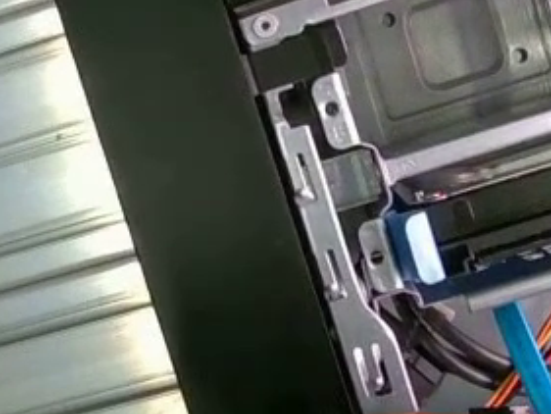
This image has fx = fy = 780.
Of the spot at pixel (197, 395) and the spot at pixel (73, 399), which lies nearer to the camera?

spot at pixel (197, 395)

How far back from the lens is the spot at pixel (108, 254)? I need it in centimeters. Just the number.

35.9

farther from camera: the spot at pixel (14, 24) or the spot at pixel (532, 259)?

spot at pixel (14, 24)

How far away does the spot at pixel (14, 89) sit from the point where this was shot? I need it in centimeters. Just the number.

35.1

From the camera, how far is the spot at pixel (330, 234)? I need it in centimeters. Just the number.

17.8

Distance between the spot at pixel (330, 234) and the spot at pixel (73, 399) please
I need it in centimeters. Just the number.

23.6

